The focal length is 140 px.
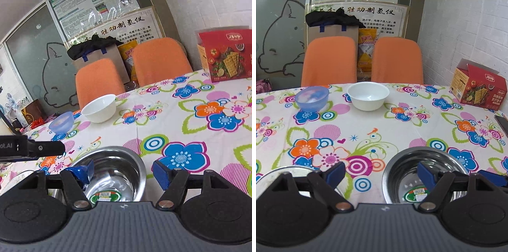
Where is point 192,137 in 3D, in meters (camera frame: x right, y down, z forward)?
(0.120, 0.020, 0.244)

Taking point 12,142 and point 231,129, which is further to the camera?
point 231,129

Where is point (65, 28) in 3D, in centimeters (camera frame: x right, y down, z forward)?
(-63.1, -101.8, 116.2)

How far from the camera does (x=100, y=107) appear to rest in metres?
0.476

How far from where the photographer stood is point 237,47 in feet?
0.913

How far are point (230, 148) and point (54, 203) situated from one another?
0.238 m

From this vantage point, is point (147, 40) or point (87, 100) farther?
point (147, 40)

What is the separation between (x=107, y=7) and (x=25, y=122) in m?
1.960

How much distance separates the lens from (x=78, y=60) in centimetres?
118.6

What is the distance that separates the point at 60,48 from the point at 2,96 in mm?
1383

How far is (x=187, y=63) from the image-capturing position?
0.853 meters

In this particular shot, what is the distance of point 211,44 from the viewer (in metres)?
0.314

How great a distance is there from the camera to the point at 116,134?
34.4 centimetres

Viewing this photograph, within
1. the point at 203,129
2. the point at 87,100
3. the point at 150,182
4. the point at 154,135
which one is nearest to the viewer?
the point at 150,182

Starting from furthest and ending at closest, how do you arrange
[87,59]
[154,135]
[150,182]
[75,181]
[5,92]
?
[5,92] > [87,59] > [154,135] > [150,182] > [75,181]

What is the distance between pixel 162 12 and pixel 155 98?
1192 millimetres

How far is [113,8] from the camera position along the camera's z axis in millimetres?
1042

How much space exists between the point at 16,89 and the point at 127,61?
64.80 inches

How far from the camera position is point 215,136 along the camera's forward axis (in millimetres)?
219

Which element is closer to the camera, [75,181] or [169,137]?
[75,181]

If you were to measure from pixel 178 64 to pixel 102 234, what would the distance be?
1.010m

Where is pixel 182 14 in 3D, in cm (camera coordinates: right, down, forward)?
(43.8, -86.0, 79.9)

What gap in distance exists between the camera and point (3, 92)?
163.3 cm
